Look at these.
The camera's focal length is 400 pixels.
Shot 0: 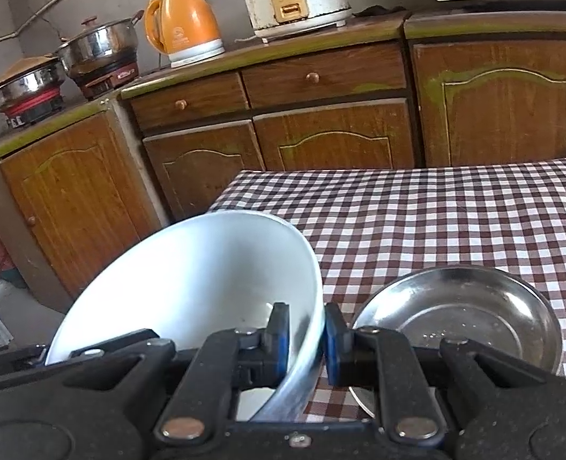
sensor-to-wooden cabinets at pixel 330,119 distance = 859 mm
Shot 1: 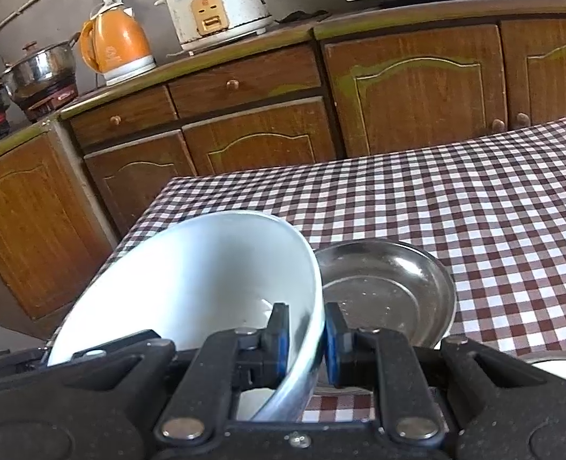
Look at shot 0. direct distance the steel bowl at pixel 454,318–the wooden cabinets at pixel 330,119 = 583 mm
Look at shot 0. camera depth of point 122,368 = 81 mm
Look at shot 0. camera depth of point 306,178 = 787 mm
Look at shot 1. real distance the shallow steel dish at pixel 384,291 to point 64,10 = 1688 mm
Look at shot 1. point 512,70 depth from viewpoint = 676 mm
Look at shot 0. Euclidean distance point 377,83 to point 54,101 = 1137 mm
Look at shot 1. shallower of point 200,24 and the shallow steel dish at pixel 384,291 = The shallow steel dish at pixel 384,291
